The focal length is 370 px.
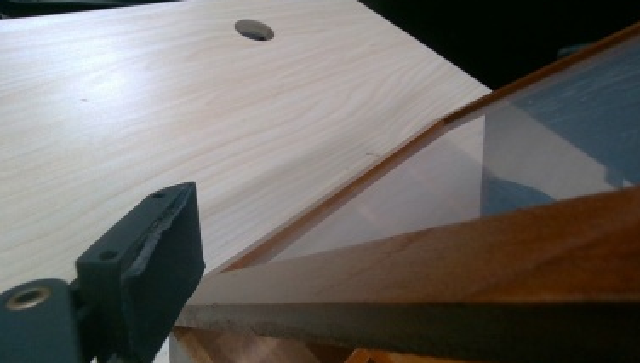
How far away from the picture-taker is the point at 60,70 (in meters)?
0.307

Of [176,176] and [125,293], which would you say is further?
[176,176]

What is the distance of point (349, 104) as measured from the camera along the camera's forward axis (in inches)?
16.02

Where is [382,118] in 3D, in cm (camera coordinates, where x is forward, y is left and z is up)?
(40.8, -6.8, 6.9)

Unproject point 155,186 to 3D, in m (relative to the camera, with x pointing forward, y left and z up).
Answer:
(0.262, 0.119, -0.004)

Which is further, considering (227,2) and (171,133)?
(227,2)

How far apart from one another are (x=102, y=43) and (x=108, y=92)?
76mm

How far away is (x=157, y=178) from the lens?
26.7 cm

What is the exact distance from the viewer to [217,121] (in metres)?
0.325

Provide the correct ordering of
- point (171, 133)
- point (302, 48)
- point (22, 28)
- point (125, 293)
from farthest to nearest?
point (302, 48), point (22, 28), point (171, 133), point (125, 293)

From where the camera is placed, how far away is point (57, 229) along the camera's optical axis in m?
0.220

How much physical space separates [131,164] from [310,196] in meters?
0.138

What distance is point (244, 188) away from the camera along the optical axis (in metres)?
0.286

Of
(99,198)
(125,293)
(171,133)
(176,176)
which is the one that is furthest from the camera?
(171,133)

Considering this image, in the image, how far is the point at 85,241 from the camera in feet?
0.725

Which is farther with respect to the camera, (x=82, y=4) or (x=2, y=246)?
(x=82, y=4)

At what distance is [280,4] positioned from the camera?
521mm

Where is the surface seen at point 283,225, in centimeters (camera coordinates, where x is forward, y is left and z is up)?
(26.6, 2.7, -3.2)

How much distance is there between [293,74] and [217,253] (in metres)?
0.242

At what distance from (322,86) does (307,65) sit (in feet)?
0.128

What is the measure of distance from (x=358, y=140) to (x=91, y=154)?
0.233 metres

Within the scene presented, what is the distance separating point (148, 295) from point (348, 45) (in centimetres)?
48.5

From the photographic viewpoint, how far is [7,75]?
11.23 inches
